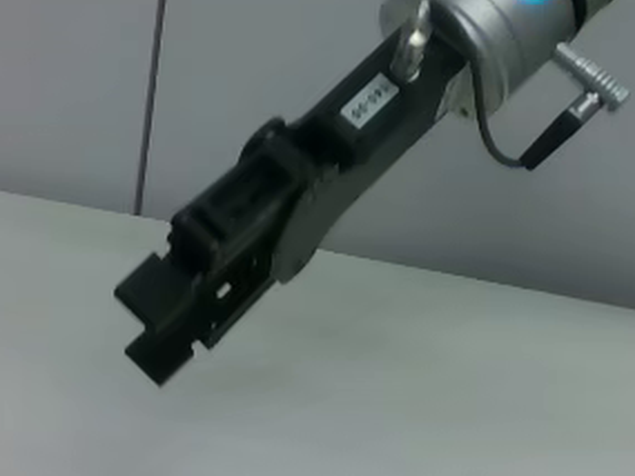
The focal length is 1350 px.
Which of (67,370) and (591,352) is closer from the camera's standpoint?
(67,370)

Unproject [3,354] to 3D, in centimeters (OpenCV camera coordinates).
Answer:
(-13.9, 5.2, 59.4)

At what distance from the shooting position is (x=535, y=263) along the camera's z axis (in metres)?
0.822

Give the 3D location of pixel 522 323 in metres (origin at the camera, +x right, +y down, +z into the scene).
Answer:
(0.110, 0.047, 0.740)

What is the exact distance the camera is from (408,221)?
2.705ft

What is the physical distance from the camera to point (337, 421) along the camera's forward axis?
584 millimetres

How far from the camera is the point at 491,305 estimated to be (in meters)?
0.760

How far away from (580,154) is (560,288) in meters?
0.082

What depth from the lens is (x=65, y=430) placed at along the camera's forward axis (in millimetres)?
536

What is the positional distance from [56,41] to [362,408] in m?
0.336

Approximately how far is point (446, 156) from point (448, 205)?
0.100 ft

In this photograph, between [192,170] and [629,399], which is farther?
[192,170]

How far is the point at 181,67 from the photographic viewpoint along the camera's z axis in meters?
0.811

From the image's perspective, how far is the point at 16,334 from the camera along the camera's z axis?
2.028 feet

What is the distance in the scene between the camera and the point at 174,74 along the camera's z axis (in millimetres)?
812

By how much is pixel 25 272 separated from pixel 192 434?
188 mm

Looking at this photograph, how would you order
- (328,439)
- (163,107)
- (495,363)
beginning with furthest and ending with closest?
(163,107), (495,363), (328,439)

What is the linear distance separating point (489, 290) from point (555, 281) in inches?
2.29

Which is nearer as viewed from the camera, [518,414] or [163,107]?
[518,414]

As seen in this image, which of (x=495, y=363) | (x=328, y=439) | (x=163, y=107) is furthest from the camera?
(x=163, y=107)

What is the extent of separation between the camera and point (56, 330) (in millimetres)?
632

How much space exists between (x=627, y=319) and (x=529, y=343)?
0.285 ft

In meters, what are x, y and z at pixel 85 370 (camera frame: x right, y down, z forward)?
(-0.102, 0.059, 0.593)
